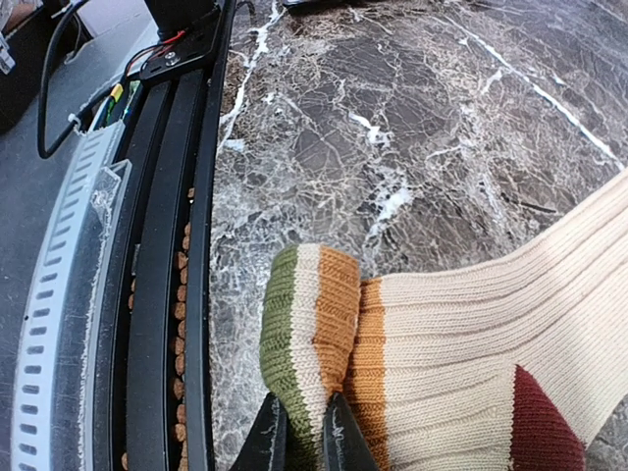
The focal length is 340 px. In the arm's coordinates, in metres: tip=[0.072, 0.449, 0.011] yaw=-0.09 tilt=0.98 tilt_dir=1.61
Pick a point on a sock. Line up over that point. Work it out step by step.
Sock: pixel (487, 365)
Going straight down, the gripper lands at: (311, 407)
Offset right in the picture ~ 0.058 m
Offset up in the picture ~ 0.007 m
Picture right, in the arm's axes = (cos(yaw), sin(yaw)) = (cos(-0.09), sin(-0.09)) = (0.996, -0.090)
Picture up, in the arm's axes = (-sin(yaw), cos(yaw)) = (0.090, 0.996)
Move = offset right * picture right + offset up * picture up = 0.058 * (0.996, -0.090) + 0.007 * (0.090, 0.996) = (0.058, 0.002) m
New position = tip + move = (0.072, 0.449) + (0.058, 0.002) = (0.130, 0.451) m
Length of the move = sqrt(0.058**2 + 0.002**2) = 0.058 m
Lined up before the move (within 0.02 m)? 0.058 >= 0.02, so no
